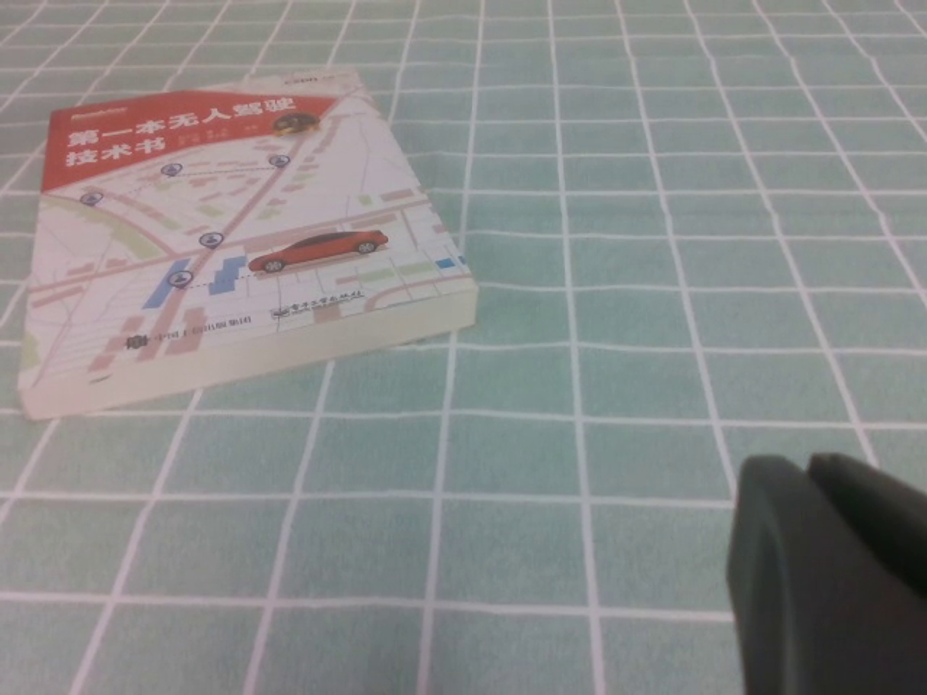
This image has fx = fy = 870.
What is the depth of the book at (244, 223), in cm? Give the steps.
True size ≈ 18.2 cm
Edge pixels: (31, 271), (419, 185)
Size in the image = √((419 − 31)² + (271 − 185)²) = 397 px
Depth = focal length × true size ÷ size in the image = 870 × 18.2 ÷ 397 = 39.9 cm
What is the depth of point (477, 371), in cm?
34.8
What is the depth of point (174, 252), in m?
0.40
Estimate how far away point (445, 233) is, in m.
0.40
